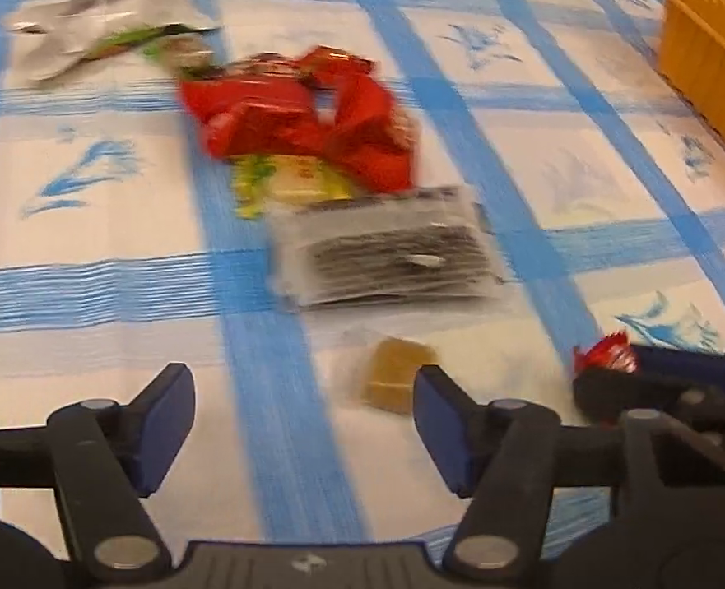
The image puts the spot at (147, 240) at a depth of 0.211 metres.
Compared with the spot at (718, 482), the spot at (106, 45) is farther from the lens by 0.183 metres.
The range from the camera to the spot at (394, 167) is 0.235 metres.
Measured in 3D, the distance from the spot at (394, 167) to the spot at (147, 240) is 0.098 metres.
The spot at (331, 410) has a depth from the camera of 0.190 metres.
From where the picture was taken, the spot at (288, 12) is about 0.330 metres away.
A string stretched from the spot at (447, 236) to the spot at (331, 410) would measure 0.075 metres.
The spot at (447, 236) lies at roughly 0.219 metres from the camera.
